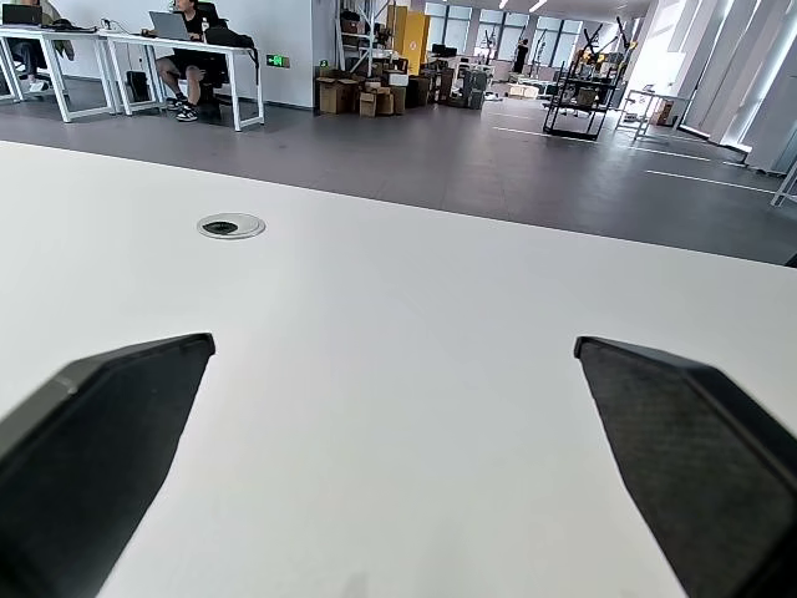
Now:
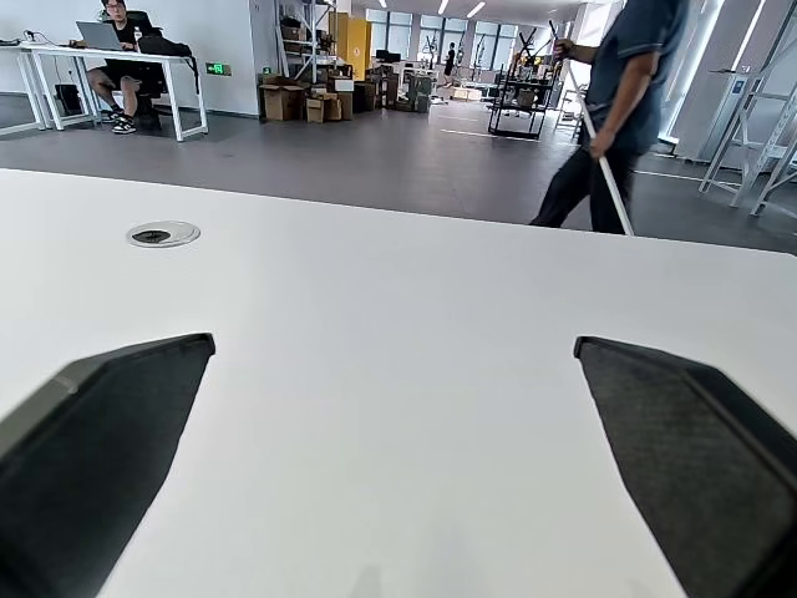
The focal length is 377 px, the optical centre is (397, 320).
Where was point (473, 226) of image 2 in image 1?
[534, 233]
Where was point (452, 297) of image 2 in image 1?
[513, 308]
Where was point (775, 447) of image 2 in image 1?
on the gripper
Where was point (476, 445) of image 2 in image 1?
[542, 472]
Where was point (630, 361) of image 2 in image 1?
on the gripper
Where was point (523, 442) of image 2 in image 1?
[593, 475]
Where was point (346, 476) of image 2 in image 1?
[408, 491]
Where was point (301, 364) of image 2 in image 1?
[362, 368]
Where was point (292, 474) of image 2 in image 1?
[354, 482]
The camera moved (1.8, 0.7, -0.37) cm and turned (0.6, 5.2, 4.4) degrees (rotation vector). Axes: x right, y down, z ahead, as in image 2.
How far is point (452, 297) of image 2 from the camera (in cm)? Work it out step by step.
Match in image 1: (513, 308)
Lens distortion: small
With the camera's turn undone = (513, 308) rotated by (-0.6, -5.2, -4.4) degrees = (475, 305)
Disparity in x = 475 − 452 = 23 px
Pixels from centre = 475 − 397 = 78 px
Depth = (focal length × move right − pixels from centre × move ahead) / disparity = (377 × 1.8 − 78 × (-0.37)) / 23 = (678.6 − (-28.86)) / 23 = 707.46 / 23 = 30.8 cm
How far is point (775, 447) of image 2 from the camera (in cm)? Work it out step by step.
Match in image 1: it moves with the camera, so can't triangulate
Depth by eye ≈ 5.1 cm
